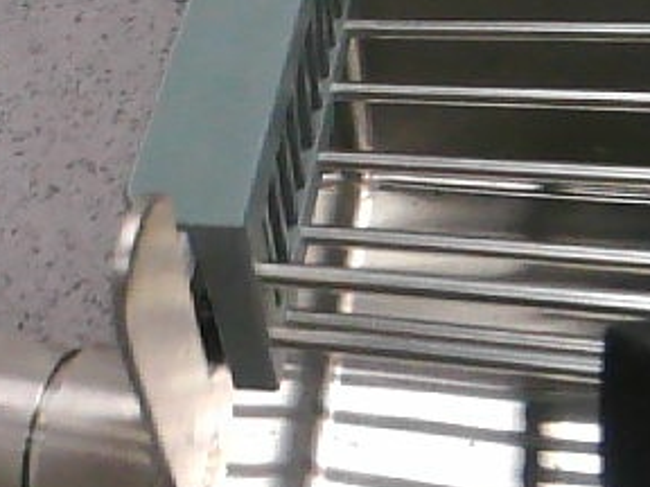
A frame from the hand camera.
measured depth of the spot at (235, 10):
11.6 inches.
the spot at (416, 424) camera depth:
18.7 inches.
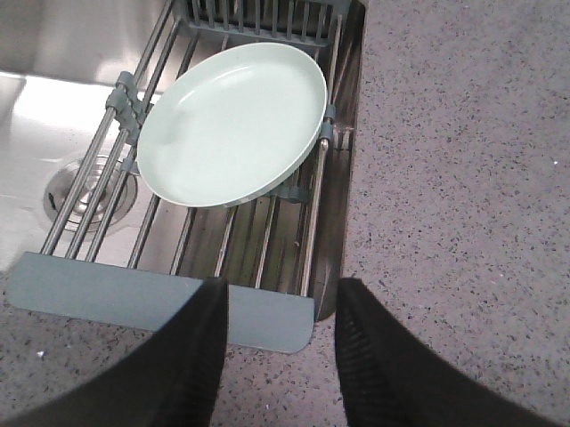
measured depth of the spot at (442, 248):
12.0 inches.
the spot at (396, 87) camera depth:
15.0 inches.
